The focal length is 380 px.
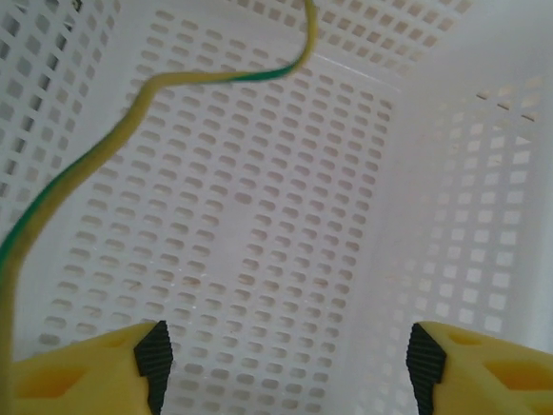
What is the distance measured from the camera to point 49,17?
0.547ft

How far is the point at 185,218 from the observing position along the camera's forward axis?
0.221 meters

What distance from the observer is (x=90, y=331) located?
205mm

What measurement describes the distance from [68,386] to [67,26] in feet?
0.570

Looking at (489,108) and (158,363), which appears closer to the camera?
(158,363)

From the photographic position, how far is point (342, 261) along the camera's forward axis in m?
0.241

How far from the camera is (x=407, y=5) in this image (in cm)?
20.3

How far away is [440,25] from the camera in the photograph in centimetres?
20.9

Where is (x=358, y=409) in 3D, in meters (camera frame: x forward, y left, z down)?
(0.226, -0.049, 0.122)

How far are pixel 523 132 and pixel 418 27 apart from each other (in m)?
0.085

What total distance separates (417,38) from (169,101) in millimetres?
153

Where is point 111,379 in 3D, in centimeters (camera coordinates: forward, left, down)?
(6.7, 2.9, 3.1)

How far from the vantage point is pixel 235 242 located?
8.87 inches

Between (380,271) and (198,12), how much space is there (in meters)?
0.198

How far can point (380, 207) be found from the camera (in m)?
0.252

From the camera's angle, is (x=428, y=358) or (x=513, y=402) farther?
(x=428, y=358)

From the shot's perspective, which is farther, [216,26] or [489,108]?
[216,26]
